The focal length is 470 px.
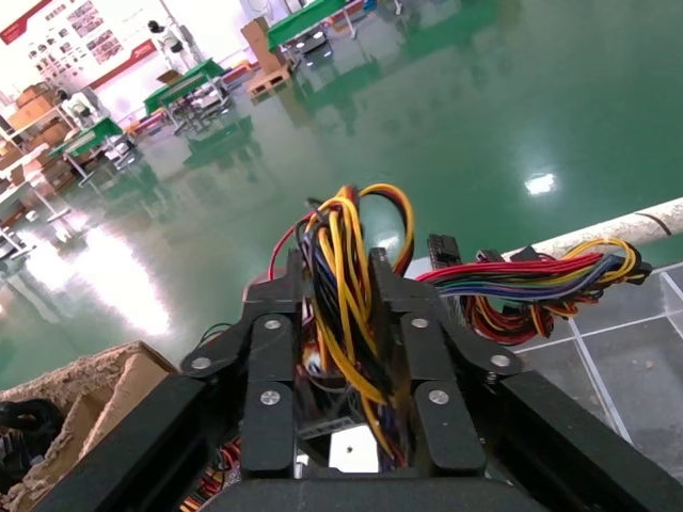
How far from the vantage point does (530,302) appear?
284 millimetres

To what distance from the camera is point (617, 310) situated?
41.0cm

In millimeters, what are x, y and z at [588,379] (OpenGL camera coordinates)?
(195, -98, -383)

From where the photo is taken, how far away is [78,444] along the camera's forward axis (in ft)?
1.25

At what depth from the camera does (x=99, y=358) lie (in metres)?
0.40

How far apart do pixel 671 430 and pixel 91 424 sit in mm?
458

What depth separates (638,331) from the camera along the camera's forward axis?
0.40 metres

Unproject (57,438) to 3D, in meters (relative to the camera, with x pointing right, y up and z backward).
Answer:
(-0.242, -0.156, -0.374)

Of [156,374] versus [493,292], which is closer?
[493,292]

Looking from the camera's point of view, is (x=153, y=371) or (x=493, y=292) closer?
(x=493, y=292)

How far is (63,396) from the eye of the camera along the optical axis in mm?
415

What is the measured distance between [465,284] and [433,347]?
0.583ft

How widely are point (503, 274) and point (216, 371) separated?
0.22m

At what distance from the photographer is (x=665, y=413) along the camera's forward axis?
34.5 centimetres

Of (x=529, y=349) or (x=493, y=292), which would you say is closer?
(x=493, y=292)

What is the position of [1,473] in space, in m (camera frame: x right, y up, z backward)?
(-0.272, -0.174, -0.347)

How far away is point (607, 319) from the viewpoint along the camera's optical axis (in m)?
0.41

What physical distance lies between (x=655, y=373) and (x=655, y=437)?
54 mm

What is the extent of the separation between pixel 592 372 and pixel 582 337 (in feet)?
0.12

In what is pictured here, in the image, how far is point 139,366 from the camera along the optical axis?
368 mm

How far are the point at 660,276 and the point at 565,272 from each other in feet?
0.49
